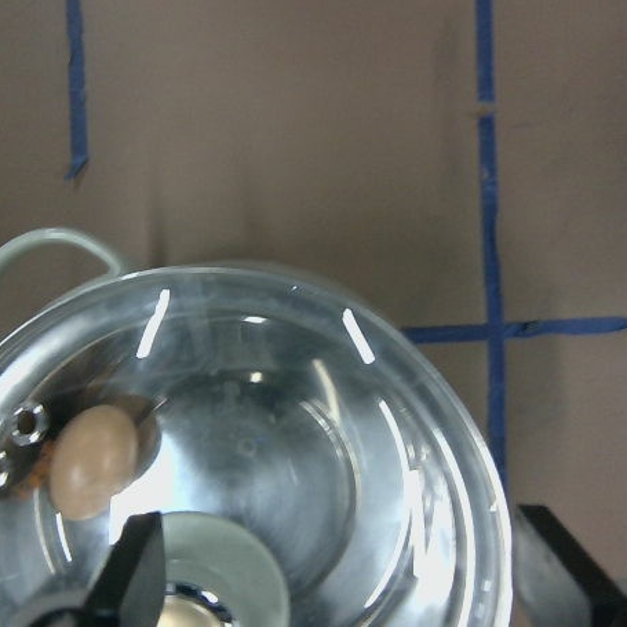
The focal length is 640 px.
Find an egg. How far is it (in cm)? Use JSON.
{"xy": [95, 451], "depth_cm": 31.2}
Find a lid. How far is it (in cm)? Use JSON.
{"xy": [245, 398], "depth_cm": 34.6}
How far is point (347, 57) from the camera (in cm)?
37.5
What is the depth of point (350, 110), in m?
0.375
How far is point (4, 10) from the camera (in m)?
0.379
